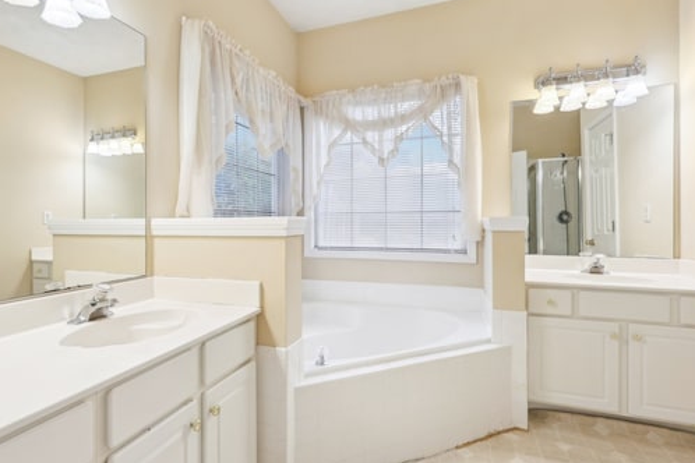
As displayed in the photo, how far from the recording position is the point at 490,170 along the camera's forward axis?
2.74 m

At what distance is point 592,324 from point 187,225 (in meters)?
2.19

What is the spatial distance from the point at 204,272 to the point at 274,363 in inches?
18.7

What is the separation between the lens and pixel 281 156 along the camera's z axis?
297 cm

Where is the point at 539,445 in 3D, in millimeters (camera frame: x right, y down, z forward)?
(964, 1091, 2013)

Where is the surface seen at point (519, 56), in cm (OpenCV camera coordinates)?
(117, -120, 270)

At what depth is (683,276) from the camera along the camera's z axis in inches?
95.7

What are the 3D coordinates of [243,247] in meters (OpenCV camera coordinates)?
(-0.43, 0.07, 1.50)

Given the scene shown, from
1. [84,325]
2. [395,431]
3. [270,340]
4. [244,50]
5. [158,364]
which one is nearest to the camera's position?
[158,364]

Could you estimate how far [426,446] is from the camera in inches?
73.6

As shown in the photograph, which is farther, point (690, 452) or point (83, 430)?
point (690, 452)

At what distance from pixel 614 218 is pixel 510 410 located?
4.67 feet

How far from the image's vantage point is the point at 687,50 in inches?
95.0

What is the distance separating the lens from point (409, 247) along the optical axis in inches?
114

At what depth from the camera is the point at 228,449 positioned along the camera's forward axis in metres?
1.26

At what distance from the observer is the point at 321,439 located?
1.58 metres

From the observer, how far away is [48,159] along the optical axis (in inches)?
46.1

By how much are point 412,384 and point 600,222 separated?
174 cm

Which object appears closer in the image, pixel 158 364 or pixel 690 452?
pixel 158 364

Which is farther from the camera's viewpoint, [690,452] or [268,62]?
[268,62]

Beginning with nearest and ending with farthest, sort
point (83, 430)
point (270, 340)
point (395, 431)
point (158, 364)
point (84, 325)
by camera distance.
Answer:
point (83, 430) < point (158, 364) < point (84, 325) < point (270, 340) < point (395, 431)

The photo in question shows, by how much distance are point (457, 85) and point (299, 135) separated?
1.19m

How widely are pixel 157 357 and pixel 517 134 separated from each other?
2.62m
